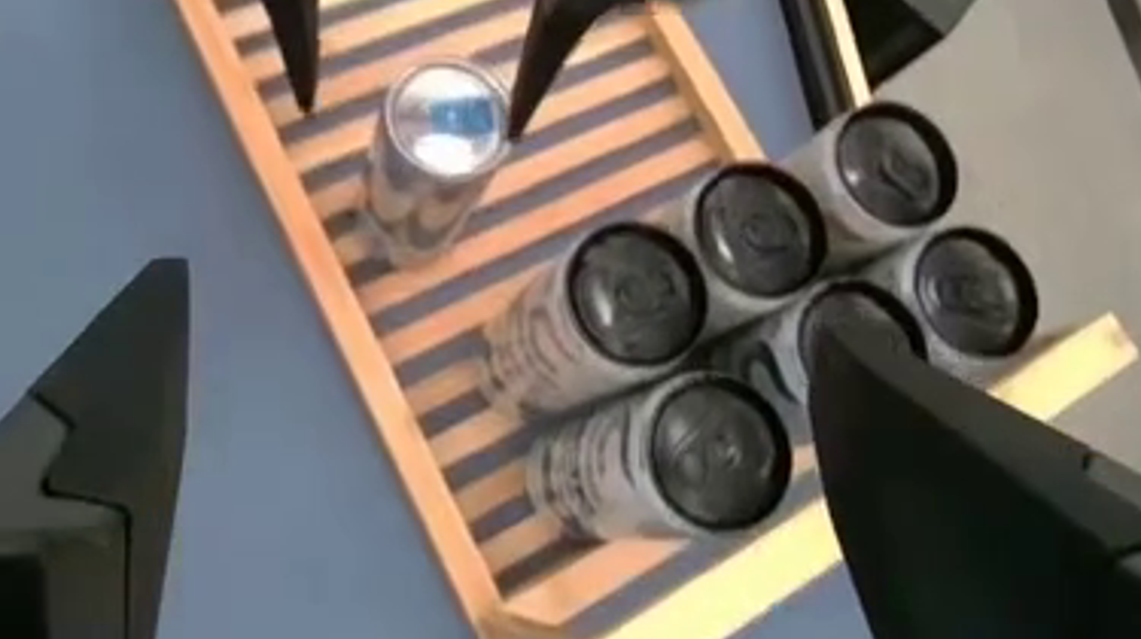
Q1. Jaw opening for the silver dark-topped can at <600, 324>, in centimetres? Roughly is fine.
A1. around 5 cm

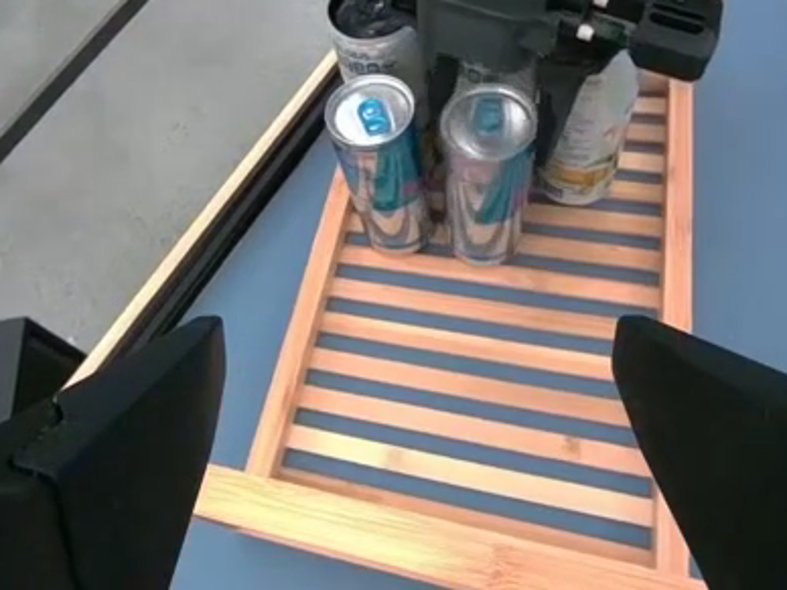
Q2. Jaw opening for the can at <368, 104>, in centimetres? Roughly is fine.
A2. around 5 cm

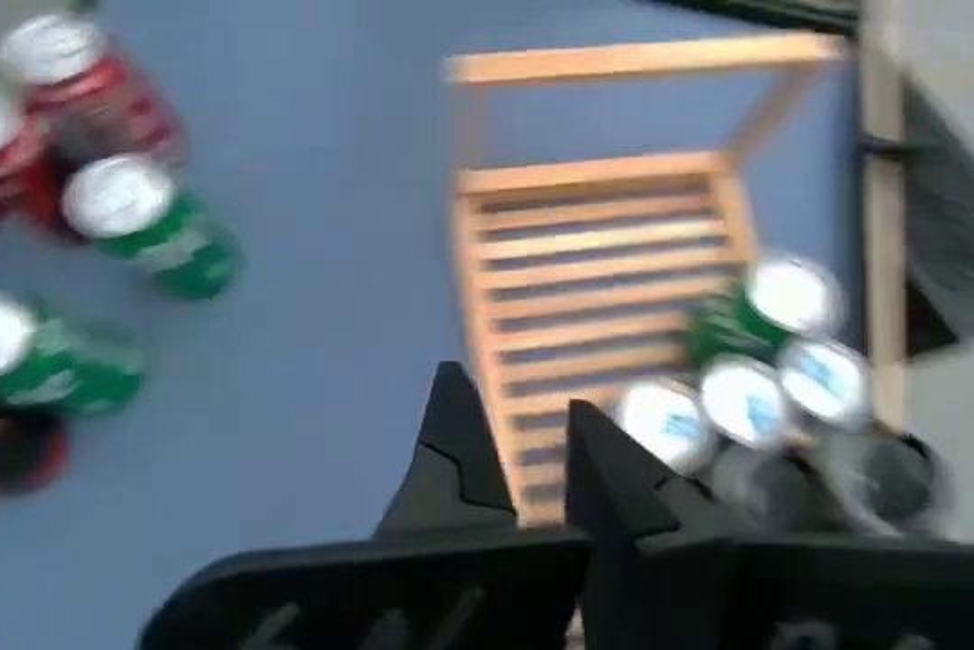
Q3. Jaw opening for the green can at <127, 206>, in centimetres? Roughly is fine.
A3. around 6 cm

